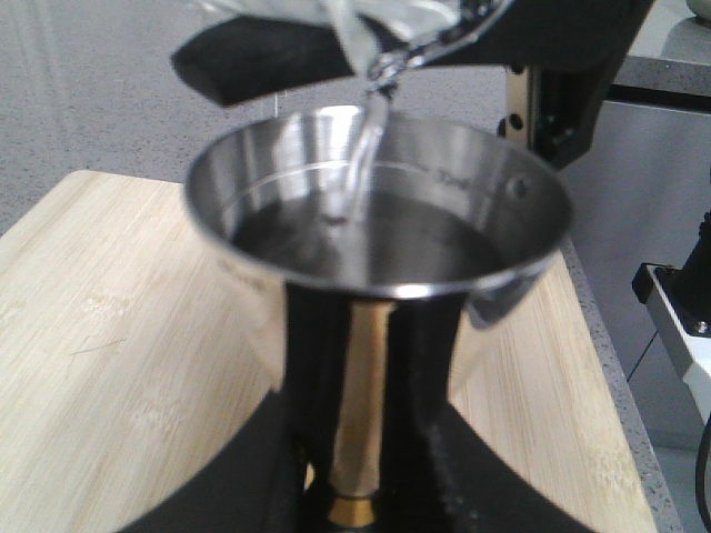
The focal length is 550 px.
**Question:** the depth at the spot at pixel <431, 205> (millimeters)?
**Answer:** 120 mm.

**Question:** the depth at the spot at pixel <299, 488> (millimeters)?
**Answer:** 70 mm.

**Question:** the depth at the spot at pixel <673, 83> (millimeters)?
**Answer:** 698 mm.

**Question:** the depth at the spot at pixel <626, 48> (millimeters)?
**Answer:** 120 mm.

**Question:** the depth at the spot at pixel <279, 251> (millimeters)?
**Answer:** 110 mm.

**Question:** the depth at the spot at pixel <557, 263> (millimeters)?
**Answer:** 291 mm.

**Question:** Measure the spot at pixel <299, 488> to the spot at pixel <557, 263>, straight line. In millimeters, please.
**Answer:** 250 mm.

